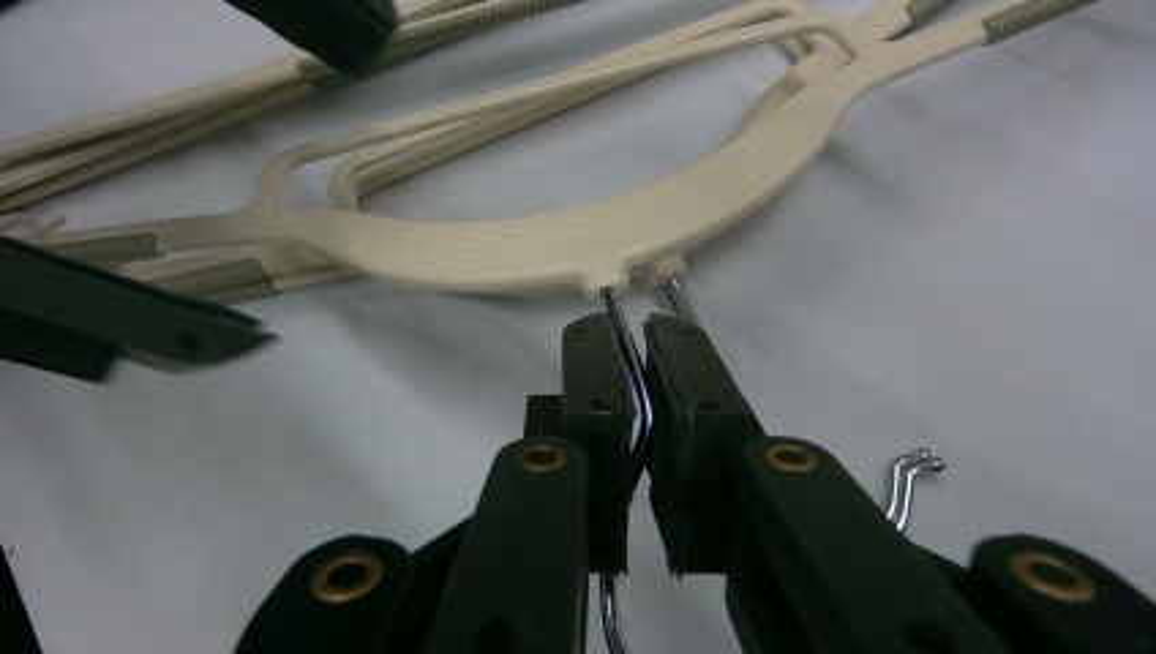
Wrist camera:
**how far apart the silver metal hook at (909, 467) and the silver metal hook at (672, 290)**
6.8 cm.

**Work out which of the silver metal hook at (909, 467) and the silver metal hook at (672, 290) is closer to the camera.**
The silver metal hook at (909, 467).

